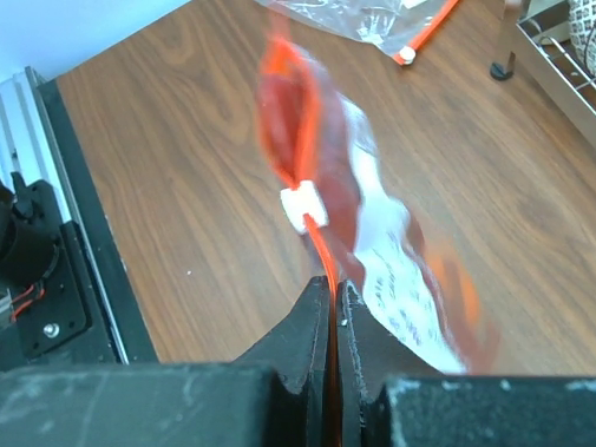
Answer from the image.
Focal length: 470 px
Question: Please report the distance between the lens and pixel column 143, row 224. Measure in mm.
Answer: Pixel column 143, row 224 sits about 511 mm away.

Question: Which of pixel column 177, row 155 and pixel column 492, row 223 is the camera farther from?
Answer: I think pixel column 177, row 155.

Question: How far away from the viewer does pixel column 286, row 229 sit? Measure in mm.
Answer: The depth is 462 mm.

